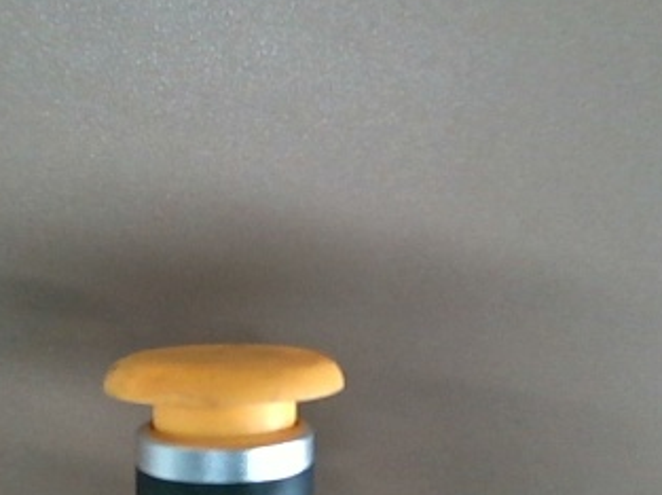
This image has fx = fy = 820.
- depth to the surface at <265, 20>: 0.177 m
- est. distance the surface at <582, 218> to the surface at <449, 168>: 0.033 m
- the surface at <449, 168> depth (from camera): 0.186 m
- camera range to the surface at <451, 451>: 0.195 m
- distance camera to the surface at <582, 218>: 0.191 m
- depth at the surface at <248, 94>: 0.179 m
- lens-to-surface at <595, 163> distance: 0.190 m
